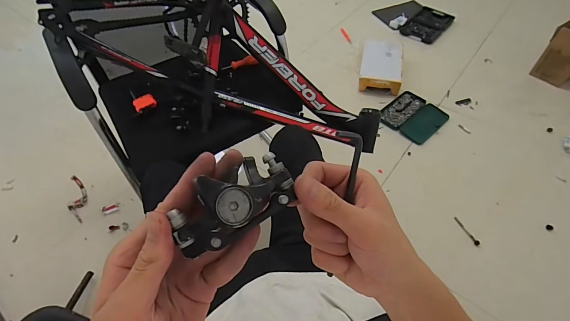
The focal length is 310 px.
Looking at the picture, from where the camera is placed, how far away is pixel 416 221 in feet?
3.749

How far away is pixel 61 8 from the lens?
0.710 m

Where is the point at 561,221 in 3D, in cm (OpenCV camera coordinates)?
(94.6, 20.6, 106.4)

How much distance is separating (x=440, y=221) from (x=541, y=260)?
30.5 centimetres

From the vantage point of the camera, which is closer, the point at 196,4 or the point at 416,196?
the point at 196,4

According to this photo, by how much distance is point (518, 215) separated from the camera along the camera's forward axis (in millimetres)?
1092

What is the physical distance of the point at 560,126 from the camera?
1.293 m

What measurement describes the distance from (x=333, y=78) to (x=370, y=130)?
82.5 cm

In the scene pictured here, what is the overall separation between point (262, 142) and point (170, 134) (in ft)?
0.779

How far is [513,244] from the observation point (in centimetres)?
102.6

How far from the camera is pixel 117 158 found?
739 mm

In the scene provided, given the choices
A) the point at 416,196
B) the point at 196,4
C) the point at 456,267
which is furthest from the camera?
the point at 416,196

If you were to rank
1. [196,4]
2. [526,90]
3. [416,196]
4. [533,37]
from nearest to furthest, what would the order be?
[196,4] < [416,196] < [526,90] < [533,37]

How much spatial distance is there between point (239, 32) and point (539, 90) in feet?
4.693

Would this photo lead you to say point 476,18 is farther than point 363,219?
Yes

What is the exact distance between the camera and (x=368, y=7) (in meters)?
1.980

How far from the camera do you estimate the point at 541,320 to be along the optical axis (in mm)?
897

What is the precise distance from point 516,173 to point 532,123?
0.934ft

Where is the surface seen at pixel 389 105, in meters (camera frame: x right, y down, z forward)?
(0.487, -0.257, 1.450)

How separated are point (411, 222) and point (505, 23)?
1450mm

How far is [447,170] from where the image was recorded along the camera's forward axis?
122.9 centimetres

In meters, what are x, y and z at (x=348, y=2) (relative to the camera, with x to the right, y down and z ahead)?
(0.413, -1.026, 2.025)

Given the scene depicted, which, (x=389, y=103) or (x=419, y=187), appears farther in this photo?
(x=389, y=103)
